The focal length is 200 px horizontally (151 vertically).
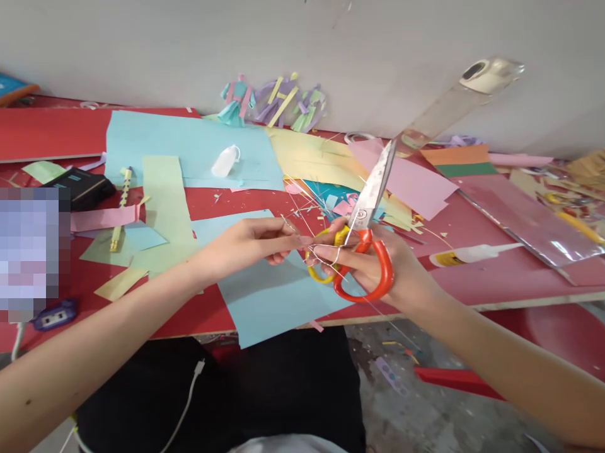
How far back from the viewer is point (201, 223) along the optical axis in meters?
0.265

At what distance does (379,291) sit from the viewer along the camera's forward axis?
0.677 feet

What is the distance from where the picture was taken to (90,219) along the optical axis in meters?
0.194

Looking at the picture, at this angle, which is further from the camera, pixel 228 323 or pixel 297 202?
pixel 297 202

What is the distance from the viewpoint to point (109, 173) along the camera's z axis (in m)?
0.243

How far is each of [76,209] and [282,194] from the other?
302mm

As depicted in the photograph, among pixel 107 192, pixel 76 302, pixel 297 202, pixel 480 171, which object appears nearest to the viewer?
pixel 76 302

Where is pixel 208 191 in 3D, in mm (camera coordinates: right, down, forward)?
(-151, -77, 303)

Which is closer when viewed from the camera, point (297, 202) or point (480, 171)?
point (297, 202)

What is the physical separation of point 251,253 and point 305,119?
1.597 feet

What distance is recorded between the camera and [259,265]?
0.265 metres

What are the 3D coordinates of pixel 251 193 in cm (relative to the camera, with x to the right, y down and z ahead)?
(-8.7, -7.6, 33.7)

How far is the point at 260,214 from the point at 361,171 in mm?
277

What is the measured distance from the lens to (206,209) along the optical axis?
0.280 metres

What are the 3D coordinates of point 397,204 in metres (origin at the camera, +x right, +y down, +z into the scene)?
(0.175, -0.057, 0.475)

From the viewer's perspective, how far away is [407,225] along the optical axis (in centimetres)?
44.6

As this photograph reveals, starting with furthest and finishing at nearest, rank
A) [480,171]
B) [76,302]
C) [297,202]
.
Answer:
[480,171] > [297,202] > [76,302]

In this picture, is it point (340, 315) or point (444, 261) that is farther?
point (444, 261)

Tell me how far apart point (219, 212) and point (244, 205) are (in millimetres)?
43

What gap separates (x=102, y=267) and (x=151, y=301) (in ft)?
0.370

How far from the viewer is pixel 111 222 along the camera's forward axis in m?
0.202

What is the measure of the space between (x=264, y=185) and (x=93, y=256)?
0.288 m

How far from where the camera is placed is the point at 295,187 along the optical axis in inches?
15.23
